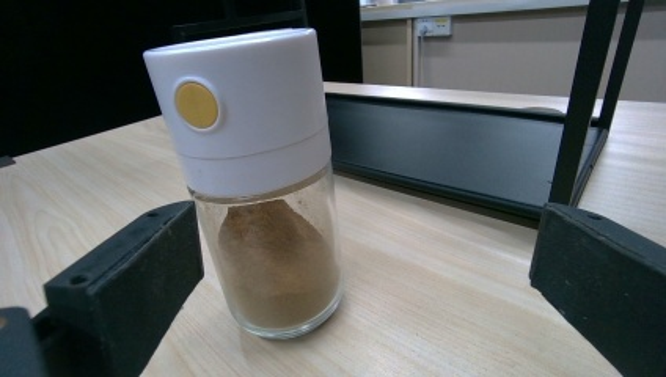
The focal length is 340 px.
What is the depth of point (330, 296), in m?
0.171
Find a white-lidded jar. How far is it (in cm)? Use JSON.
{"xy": [239, 85], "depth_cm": 10.8}
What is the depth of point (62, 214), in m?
0.319
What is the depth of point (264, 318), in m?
0.160
